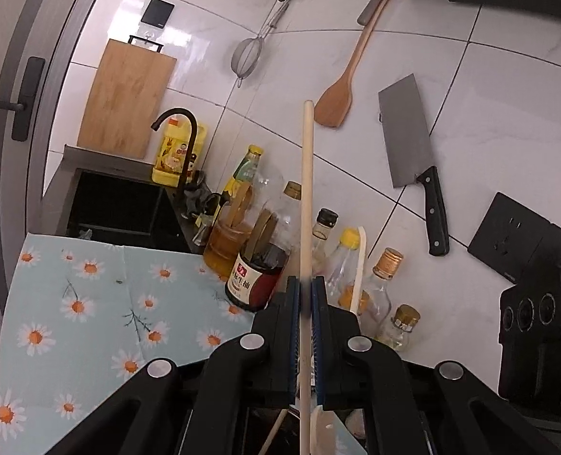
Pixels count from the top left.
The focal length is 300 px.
Which one is deeper in the image, the spot at (x=297, y=234) or the spot at (x=98, y=167)? Use a full sentence.
For the spot at (x=98, y=167) versus the spot at (x=297, y=234), the deeper object is the spot at (x=98, y=167).
Which one is more distant from the lens: the spot at (x=158, y=265) or the spot at (x=179, y=8)? Use a full sentence.
Seen from the camera, of the spot at (x=158, y=265) and the spot at (x=179, y=8) the further one is the spot at (x=179, y=8).
Compare the spot at (x=267, y=191) with the spot at (x=555, y=203): which one is closer to the camera? Use a full sentence.
Out of the spot at (x=267, y=191) and the spot at (x=555, y=203), closest to the camera is the spot at (x=555, y=203).
From the camera, how far is the spot at (x=234, y=52)? Roughly is fine. Use a full sentence.
Measured from the camera, the spot at (x=234, y=52) is 33 in away.
Could you work out the distance between the spot at (x=234, y=52) and the spot at (x=267, y=191)? Roughly is fine. Use a full sentence.
The vector from the spot at (x=234, y=52) to the spot at (x=267, y=191) has a length of 22 in.
Checking: how far is the spot at (x=555, y=203) from the spot at (x=297, y=234)? Roughly is fine. Use a full sentence.
The estimated distance from the spot at (x=297, y=234) to the spot at (x=555, y=203) is 16 in.
Estimate the real-world distance between the spot at (x=98, y=167) and the spot at (x=179, y=8). Roughly is fine. Use a full sentence.
As the crow flies, the spot at (x=98, y=167) to the spot at (x=179, y=8) is 23 in.
